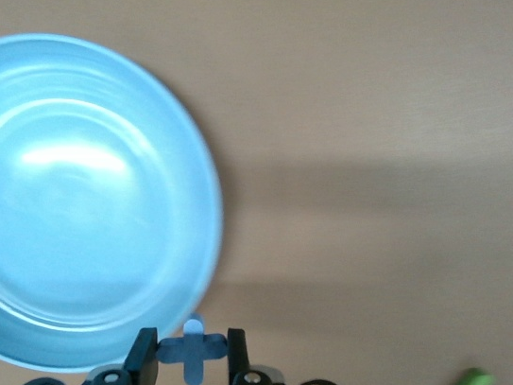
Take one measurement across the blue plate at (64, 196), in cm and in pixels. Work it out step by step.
Real span ≈ 19.6 cm
Edges: (64, 36), (64, 371)
Span in the image = 371 - 36 = 335 px
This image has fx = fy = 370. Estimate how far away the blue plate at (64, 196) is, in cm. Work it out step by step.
Distance = focal length × real span / span in the image = 370 × 19.6 / 335 = 21.6 cm
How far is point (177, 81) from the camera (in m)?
0.220
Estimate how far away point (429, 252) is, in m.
0.233
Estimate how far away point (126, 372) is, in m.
0.121
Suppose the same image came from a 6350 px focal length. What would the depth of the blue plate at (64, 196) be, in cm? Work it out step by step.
Distance = focal length × real span / span in the image = 6350 × 19.6 / 335 = 371.5 cm
